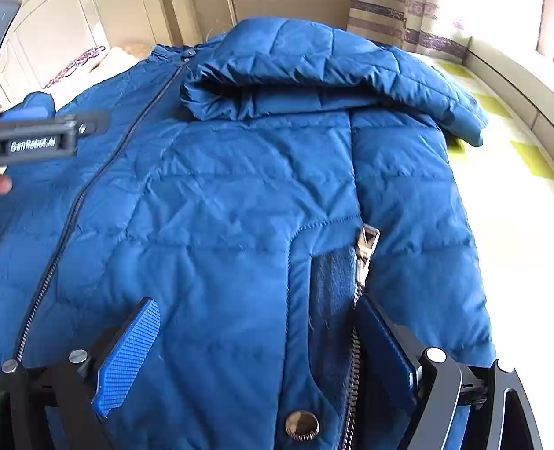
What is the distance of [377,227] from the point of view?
132 mm

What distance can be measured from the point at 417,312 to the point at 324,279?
1.77 inches

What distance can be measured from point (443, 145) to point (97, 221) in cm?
24.5

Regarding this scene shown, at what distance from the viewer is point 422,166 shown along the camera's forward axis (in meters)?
0.151

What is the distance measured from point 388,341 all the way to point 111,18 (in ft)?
4.608

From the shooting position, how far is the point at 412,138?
0.545ft

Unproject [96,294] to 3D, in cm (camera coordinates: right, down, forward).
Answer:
(-9.3, 3.6, 11.5)

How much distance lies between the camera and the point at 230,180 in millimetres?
158

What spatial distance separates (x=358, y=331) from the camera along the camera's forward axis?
0.336 ft

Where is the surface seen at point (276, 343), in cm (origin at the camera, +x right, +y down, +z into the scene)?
(0.0, 4.8, 10.2)

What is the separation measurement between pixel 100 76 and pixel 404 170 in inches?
41.21

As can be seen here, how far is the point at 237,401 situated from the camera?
87mm

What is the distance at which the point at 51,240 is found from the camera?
14.5 centimetres

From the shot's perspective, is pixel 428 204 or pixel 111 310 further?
pixel 428 204

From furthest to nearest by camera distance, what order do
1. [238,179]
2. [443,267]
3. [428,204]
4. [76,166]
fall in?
[76,166], [238,179], [428,204], [443,267]

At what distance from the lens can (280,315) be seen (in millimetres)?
110

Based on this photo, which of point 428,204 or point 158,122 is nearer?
point 428,204

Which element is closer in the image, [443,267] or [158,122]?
[443,267]

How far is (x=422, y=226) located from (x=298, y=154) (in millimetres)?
86

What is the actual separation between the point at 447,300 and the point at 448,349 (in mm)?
22

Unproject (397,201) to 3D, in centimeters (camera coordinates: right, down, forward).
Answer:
(6.6, -1.3, 13.8)

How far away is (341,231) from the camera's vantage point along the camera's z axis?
0.133 meters

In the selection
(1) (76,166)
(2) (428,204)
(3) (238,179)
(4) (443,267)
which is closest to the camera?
(4) (443,267)
